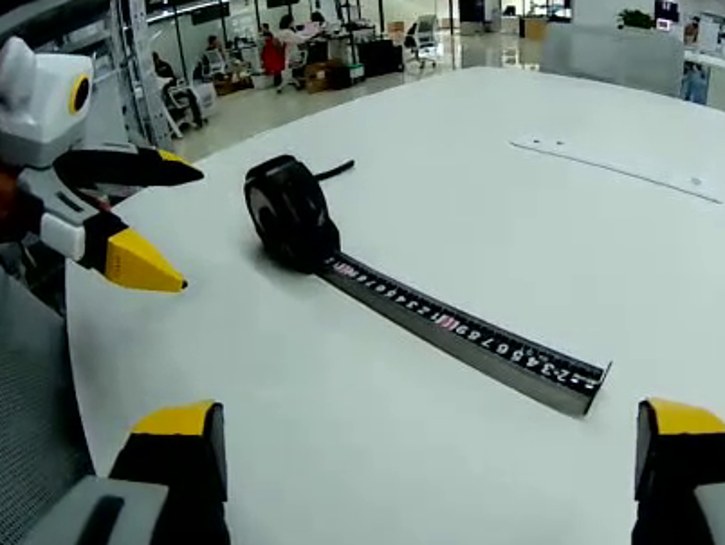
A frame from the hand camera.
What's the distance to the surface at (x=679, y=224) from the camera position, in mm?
279 mm.
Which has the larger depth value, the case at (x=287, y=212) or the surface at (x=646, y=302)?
The case at (x=287, y=212).
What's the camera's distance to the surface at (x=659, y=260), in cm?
24.9 cm.
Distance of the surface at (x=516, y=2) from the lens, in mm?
4451 mm.
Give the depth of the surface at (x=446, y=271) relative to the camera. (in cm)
29.4 cm.
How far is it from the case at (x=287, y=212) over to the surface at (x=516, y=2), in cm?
628.6 cm.
